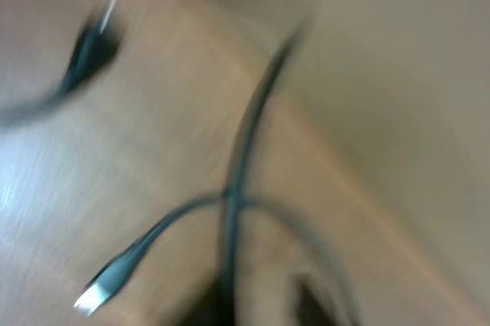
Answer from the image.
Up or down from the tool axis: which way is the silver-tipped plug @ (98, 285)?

In the tool frame, pointing straight at the silver-tipped plug @ (98, 285) requires the gripper to move down.

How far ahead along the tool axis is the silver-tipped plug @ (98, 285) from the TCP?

The remaining forward travel before the fingers are even with the silver-tipped plug @ (98, 285) is 2.3 in.

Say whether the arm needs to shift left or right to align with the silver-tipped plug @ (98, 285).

To reach the silver-tipped plug @ (98, 285), the hand has to go left.

